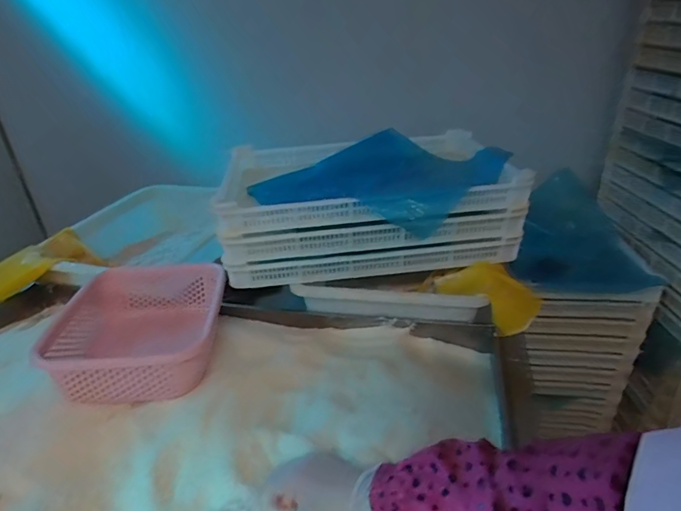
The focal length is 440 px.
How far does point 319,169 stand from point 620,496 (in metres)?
0.873

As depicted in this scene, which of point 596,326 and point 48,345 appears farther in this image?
point 596,326

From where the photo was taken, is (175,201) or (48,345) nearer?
(48,345)

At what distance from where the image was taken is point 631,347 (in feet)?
4.083

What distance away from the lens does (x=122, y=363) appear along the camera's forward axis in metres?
0.635

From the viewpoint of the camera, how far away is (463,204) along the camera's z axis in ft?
2.686

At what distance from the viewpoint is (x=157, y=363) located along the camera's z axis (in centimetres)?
64.4

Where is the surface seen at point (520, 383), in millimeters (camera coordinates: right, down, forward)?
(355, 252, 873)

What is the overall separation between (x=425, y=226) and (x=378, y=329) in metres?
0.219

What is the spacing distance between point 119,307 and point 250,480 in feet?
1.712

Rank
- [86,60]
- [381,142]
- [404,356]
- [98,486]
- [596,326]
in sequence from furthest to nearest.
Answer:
[86,60]
[596,326]
[381,142]
[404,356]
[98,486]

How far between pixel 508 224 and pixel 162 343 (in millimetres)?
753

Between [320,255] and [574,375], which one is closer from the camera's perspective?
[320,255]

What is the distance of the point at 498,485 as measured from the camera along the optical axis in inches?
14.86

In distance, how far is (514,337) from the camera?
0.829 metres

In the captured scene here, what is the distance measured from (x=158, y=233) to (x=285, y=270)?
0.824 m

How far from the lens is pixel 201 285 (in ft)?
3.079

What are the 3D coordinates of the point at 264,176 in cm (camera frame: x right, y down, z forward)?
(-19.6, -20.5, 115.0)

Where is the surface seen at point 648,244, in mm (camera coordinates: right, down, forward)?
(878, -32, 1265)

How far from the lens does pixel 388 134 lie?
3.553ft

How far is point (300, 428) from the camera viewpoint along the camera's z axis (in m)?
0.647

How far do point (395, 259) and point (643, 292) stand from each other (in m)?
0.740

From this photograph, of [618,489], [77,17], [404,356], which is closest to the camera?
[618,489]
